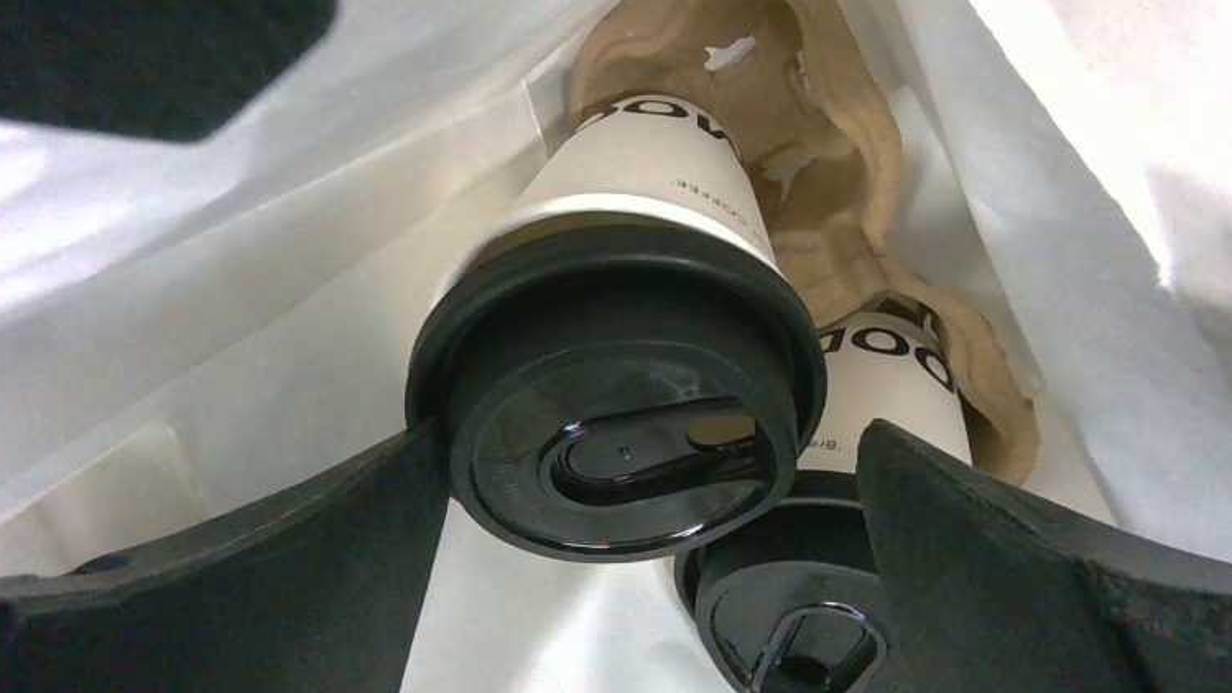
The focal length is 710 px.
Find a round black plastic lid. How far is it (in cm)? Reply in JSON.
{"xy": [584, 359], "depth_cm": 12.1}
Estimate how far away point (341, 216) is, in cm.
25.4
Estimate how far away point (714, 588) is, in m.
0.173
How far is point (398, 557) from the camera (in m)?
0.120
